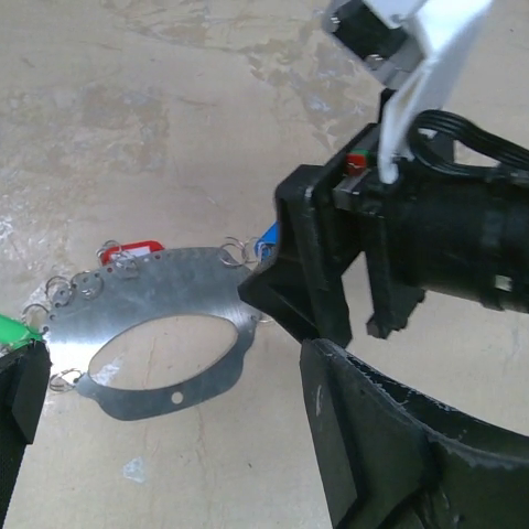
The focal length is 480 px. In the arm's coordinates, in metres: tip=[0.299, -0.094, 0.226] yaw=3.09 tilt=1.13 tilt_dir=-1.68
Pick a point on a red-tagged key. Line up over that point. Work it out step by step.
Red-tagged key: at (139, 248)
Spot straight below the gripper: (152, 381)
Error right in the picture ≈ -0.014 m
Error up in the picture ≈ 0.101 m
Picture right, in the arm's axes = (cos(yaw), sin(yaw)) = (cos(3.09), sin(3.09)) = (-0.999, 0.052)
Picture up, in the arm's axes = (-sin(yaw), cos(yaw)) = (-0.052, -0.999)
Move = error right * picture right + error up * picture up = -0.014 * (-0.999, 0.052) + 0.101 * (-0.052, -0.999) = (0.009, -0.102) m
Target = tip + move = (0.299, -0.094) + (0.009, -0.102) = (0.308, -0.196) m
Distance to move = sqrt(0.009^2 + (-0.102)^2) = 0.102 m
Lined up before moving (within 0.02 m)? 0.102 >= 0.02, so no
